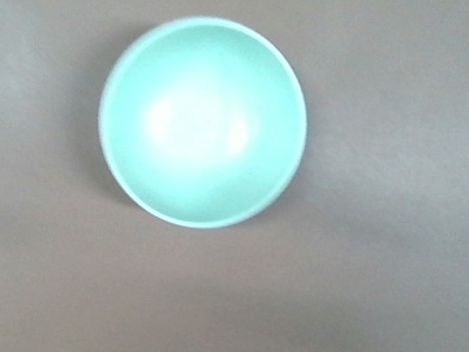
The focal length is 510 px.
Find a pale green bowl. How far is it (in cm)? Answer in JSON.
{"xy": [203, 121], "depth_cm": 37.6}
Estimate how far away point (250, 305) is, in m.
0.421
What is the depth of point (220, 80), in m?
0.366
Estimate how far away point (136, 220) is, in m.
0.401
